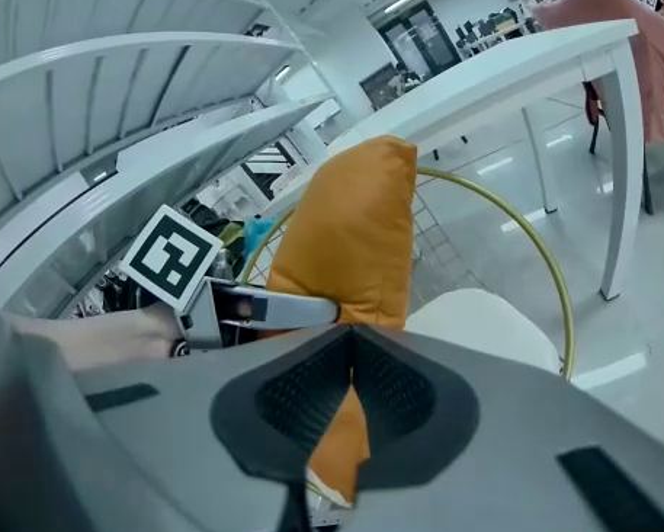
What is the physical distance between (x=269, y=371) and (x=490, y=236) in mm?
1199

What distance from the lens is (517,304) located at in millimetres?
668

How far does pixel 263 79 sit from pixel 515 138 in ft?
6.895

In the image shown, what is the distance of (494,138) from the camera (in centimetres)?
138.9

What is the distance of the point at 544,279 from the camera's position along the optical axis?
631mm

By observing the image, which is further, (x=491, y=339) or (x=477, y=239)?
(x=477, y=239)

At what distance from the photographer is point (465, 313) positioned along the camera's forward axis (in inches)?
13.36

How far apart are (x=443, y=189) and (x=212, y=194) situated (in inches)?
146.49

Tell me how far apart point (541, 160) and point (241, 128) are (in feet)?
3.752

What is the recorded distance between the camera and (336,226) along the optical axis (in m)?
0.191

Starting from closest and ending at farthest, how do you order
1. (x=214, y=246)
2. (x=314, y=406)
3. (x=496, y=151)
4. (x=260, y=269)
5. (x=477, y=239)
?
(x=314, y=406), (x=214, y=246), (x=260, y=269), (x=477, y=239), (x=496, y=151)

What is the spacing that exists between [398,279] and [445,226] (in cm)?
120.4

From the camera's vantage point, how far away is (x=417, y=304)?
1003 millimetres

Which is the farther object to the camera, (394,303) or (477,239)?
(477,239)

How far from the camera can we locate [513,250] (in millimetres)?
796

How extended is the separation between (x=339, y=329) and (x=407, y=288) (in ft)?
0.426

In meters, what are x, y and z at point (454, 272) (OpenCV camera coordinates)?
(0.585, 0.049, 0.973)

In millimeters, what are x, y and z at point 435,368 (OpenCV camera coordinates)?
(34, 36, 69)

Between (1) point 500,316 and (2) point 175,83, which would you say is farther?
(2) point 175,83

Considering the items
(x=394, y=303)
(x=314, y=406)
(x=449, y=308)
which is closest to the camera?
(x=314, y=406)

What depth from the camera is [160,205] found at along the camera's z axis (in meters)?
0.817

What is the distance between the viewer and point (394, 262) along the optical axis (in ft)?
0.652

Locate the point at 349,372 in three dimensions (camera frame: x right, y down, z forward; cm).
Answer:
(0.8, 5.7, 11.5)
